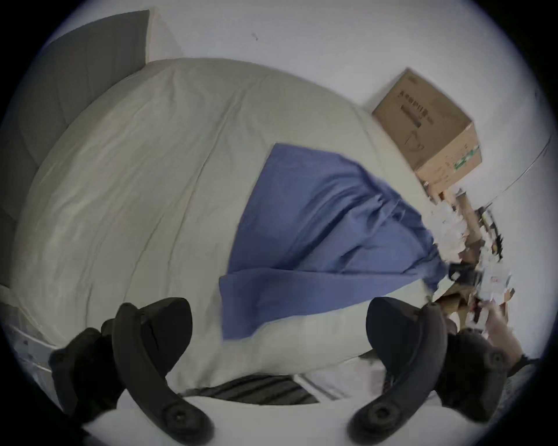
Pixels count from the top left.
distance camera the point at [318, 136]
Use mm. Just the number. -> 392
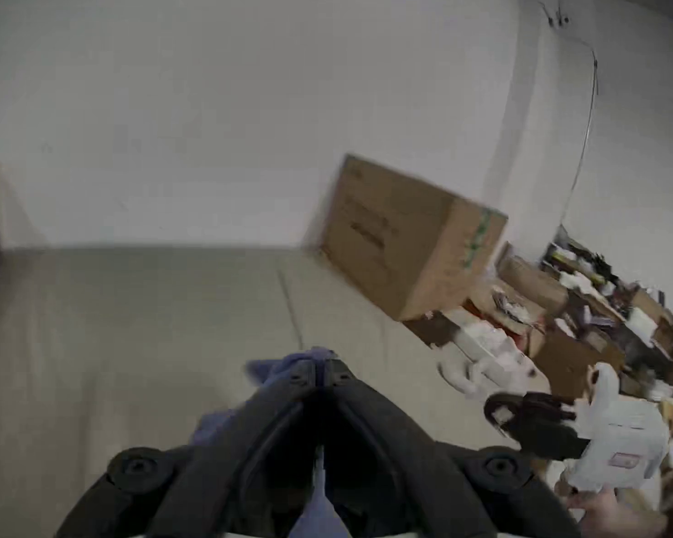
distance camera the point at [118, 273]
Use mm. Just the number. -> 625
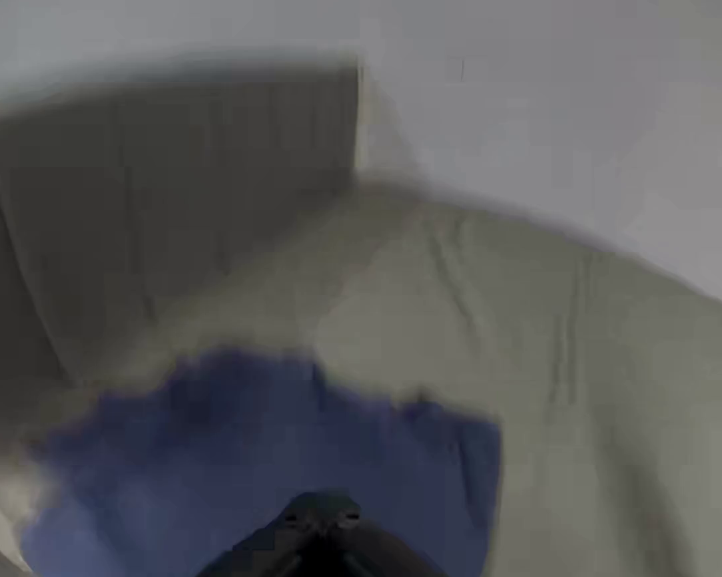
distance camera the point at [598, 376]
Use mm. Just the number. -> 476
